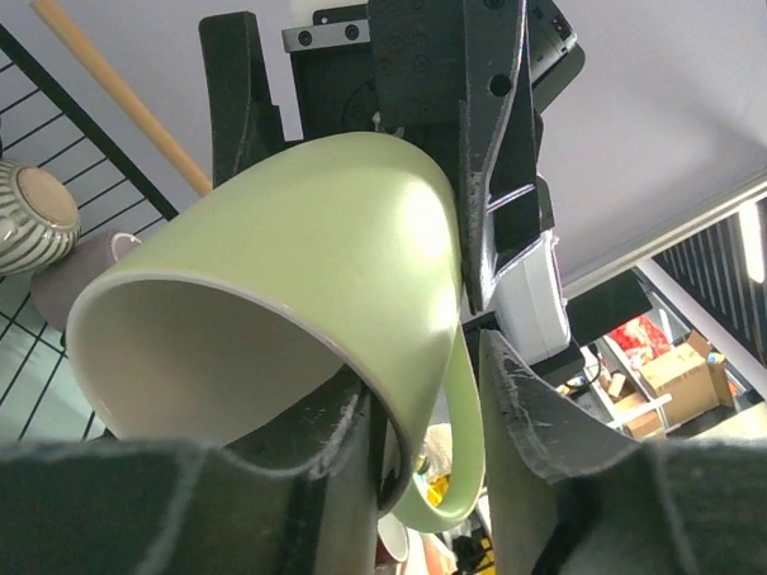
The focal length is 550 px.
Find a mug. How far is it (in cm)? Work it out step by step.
Pixel: (5, 223)
Edges: (5, 160), (5, 274)
Apparent size = 274 - 160 = 114 px
Physical size ~ 10.0 cm
Distance from the camera = focal length * physical size / apparent size = 550 * 10.0 / 114 = 48.2 cm
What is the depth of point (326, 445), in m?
0.070
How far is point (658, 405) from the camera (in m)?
3.872
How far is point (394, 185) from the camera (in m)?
0.140
